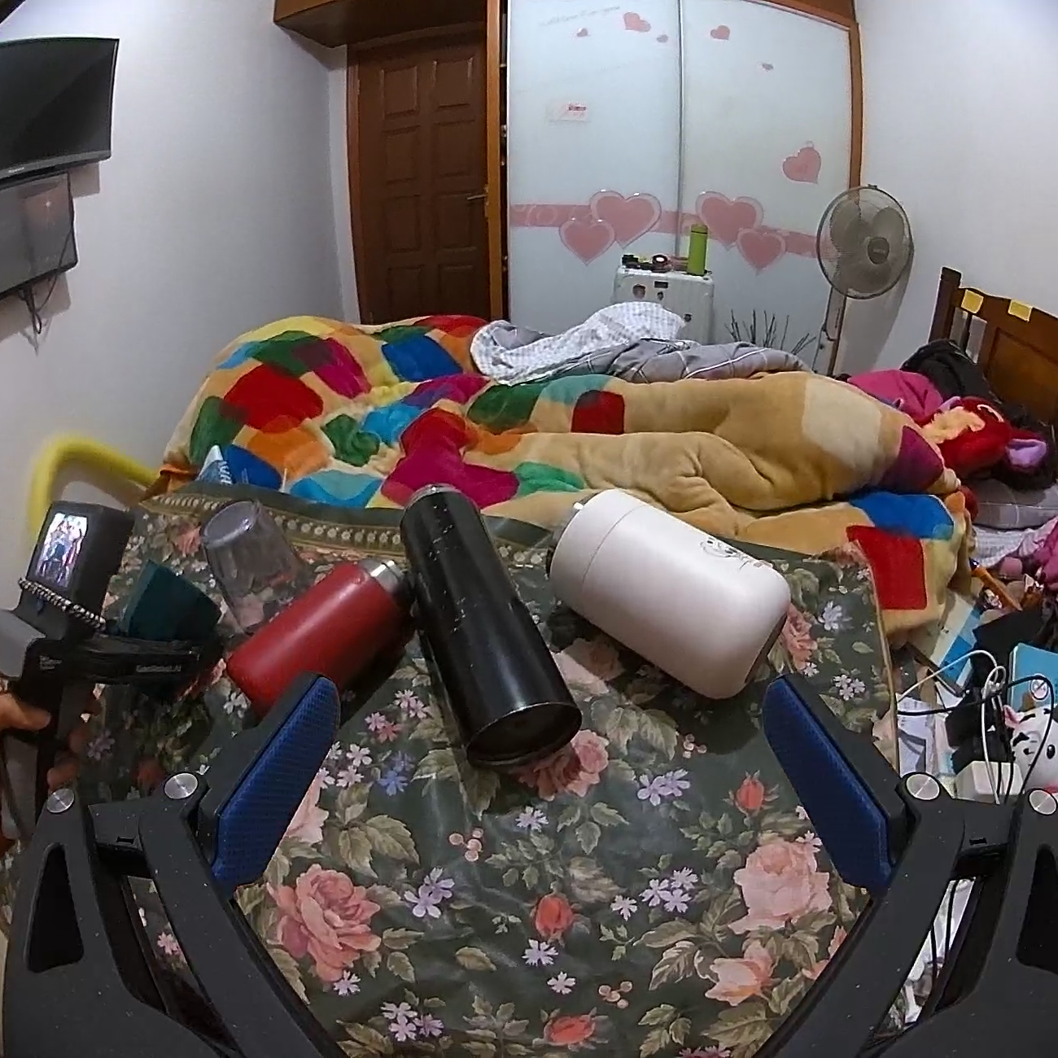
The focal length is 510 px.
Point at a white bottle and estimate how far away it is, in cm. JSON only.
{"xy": [668, 585], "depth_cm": 26.0}
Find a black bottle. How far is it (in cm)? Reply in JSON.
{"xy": [482, 635], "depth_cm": 25.1}
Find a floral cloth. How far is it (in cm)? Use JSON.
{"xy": [528, 879], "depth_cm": 20.3}
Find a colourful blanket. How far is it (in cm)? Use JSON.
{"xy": [482, 413], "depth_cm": 77.8}
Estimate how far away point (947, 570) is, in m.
0.51
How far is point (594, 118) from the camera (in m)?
1.46
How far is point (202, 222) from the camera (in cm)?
123.3
